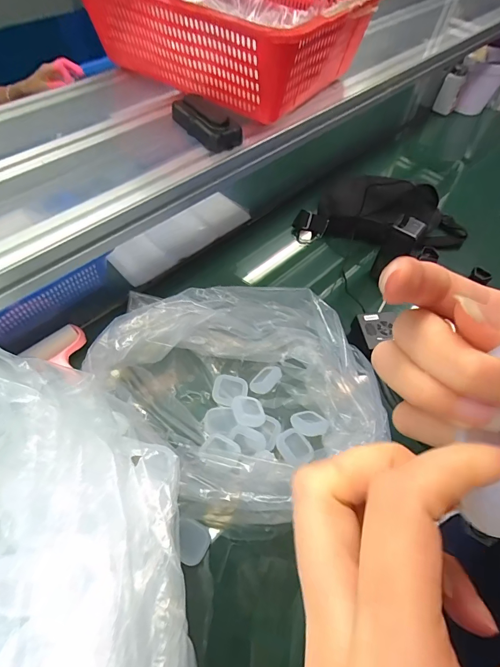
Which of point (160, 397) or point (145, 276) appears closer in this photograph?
point (160, 397)

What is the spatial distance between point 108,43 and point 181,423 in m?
0.580

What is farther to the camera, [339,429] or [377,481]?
[339,429]

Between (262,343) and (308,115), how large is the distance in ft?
1.129

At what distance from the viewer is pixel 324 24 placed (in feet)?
1.334

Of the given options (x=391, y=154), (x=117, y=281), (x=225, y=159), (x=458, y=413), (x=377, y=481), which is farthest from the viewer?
(x=391, y=154)

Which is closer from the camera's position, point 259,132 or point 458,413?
point 458,413

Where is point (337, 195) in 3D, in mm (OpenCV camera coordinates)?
(209, -329, 878)

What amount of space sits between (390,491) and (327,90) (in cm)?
63.8

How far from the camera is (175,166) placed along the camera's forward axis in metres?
0.456

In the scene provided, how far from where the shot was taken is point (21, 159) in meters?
0.437

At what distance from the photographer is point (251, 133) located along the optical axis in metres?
0.502

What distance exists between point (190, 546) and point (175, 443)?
0.443 ft

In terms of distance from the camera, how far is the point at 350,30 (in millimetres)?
486

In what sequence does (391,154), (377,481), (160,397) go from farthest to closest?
(391,154)
(160,397)
(377,481)

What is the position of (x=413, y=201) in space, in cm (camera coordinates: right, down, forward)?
(39.3, -31.6, 88.3)

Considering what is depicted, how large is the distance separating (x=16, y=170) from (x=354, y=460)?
1.655ft

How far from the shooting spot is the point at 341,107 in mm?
564

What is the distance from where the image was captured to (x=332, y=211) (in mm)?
833

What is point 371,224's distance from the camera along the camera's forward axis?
31.89 inches

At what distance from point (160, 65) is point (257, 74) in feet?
0.567

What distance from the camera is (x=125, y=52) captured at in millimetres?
532

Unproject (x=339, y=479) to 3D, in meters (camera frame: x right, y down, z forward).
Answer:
(0.026, 0.042, 0.104)
